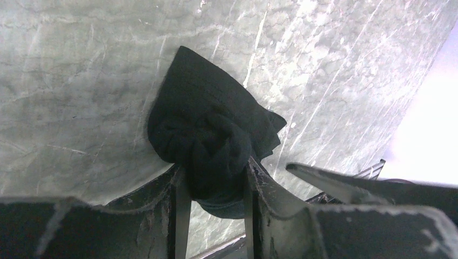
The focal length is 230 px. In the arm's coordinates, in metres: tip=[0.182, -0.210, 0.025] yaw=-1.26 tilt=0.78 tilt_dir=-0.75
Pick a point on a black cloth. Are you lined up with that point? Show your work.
Black cloth: at (212, 128)
Going straight down, the gripper lands at: (199, 143)
Offset right in the image ≈ -0.004 m
Offset up in the image ≈ 0.024 m
Image right, in the arm's axes = (cos(yaw), sin(yaw)) = (cos(-1.26), sin(-1.26)) = (0.306, -0.952)
Image up, in the arm's axes = (-sin(yaw), cos(yaw)) = (0.952, 0.306)
Move = offset right × image right + offset up × image up = -0.004 × (0.306, -0.952) + 0.024 × (0.952, 0.306) = (0.022, 0.011) m
Goal = tip + move = (0.182, -0.210) + (0.022, 0.011) = (0.204, -0.199) m
Length of the move = √(0.022² + 0.011²) = 0.025 m
Lined up (within 0.02 m)? 0.025 ≥ 0.02, so no
